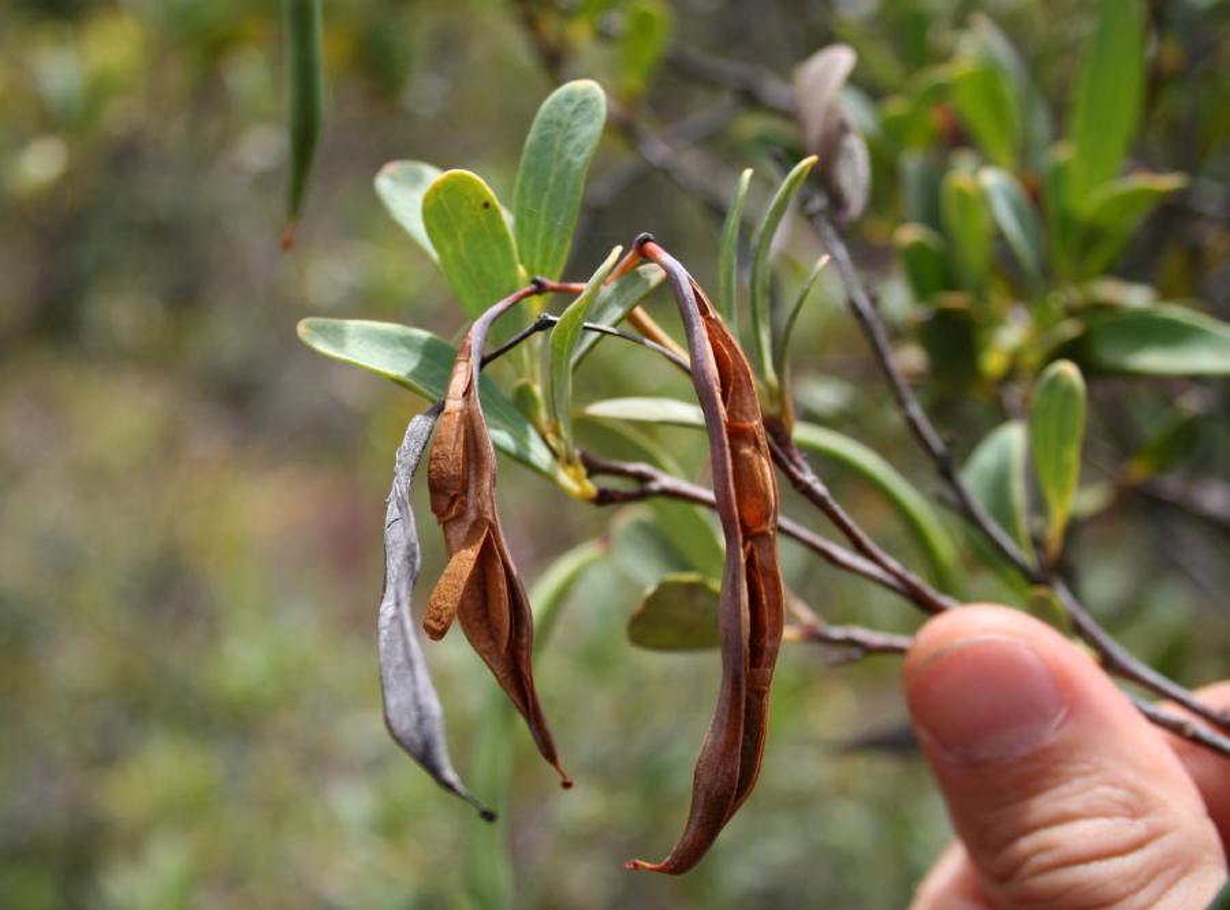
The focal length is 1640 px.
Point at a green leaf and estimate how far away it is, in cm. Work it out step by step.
Location: (425, 376)
Opposite edges: (308, 319), (559, 472)
Size in pixels = √((559 - 308)² + (472 - 319)²) = 294 px
Physical size ≈ 3.5 cm
Distance from the camera = focal length · physical size / size in pixels = 1640 · 3.5 / 294 = 19.5 cm
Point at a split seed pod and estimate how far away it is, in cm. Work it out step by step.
Location: (742, 569)
Opposite edges: (666, 252), (704, 853)
Size in pixels = √((704 - 666)² + (853 - 252)²) = 602 px
Physical size ≈ 6.0 cm
Distance from the camera = focal length · physical size / size in pixels = 1640 · 6.0 / 602 = 16.3 cm
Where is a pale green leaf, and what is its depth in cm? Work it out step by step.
Location: (556, 174)
Opposite edges: (532, 275), (578, 79)
Size in pixels = √((578 - 532)² + (275 - 79)²) = 201 px
Physical size ≈ 2.5 cm
Distance from the camera = focal length · physical size / size in pixels = 1640 · 2.5 / 201 = 20.4 cm
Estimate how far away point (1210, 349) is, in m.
0.258
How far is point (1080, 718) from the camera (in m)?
0.251
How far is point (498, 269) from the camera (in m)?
0.200
